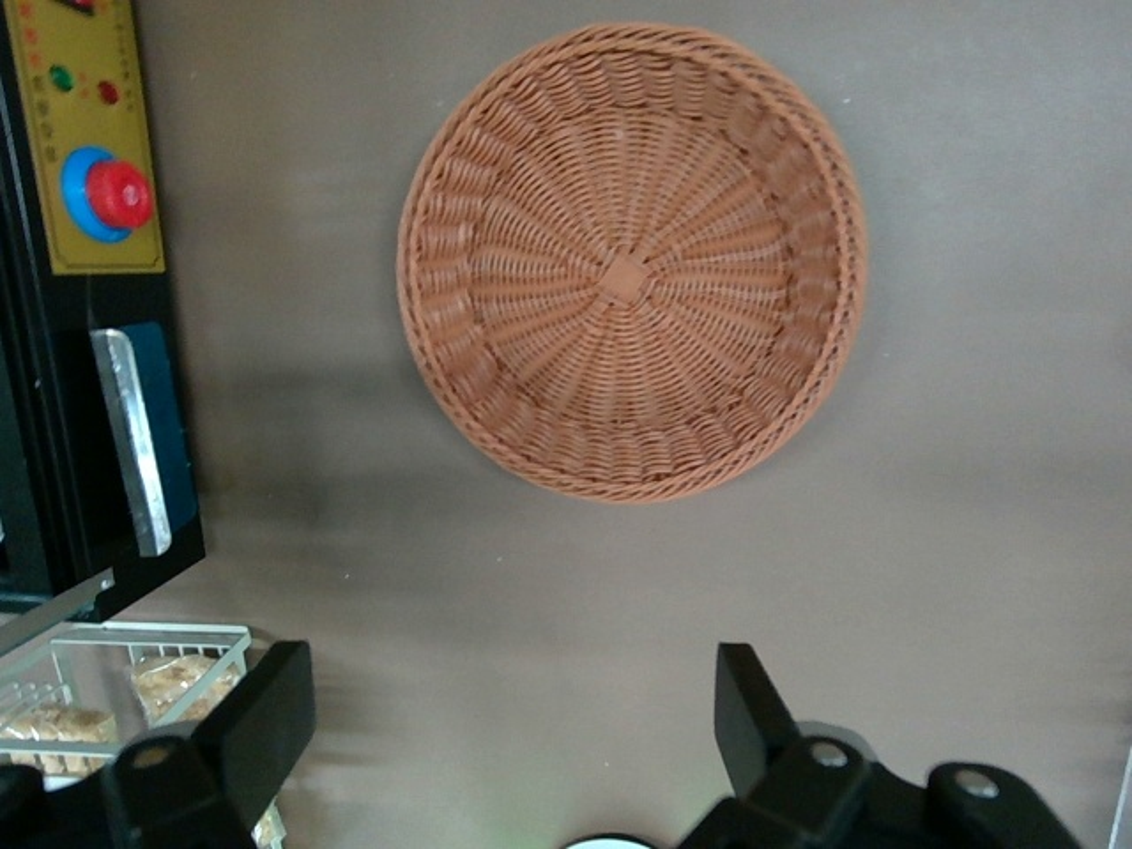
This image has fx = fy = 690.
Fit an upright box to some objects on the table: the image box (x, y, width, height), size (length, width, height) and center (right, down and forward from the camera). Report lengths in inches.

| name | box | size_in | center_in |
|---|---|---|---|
| round wicker basket | [398, 25, 467, 477] | [11.2, 11.0, 2.3] | [1.5, -3.8, 18.0] |

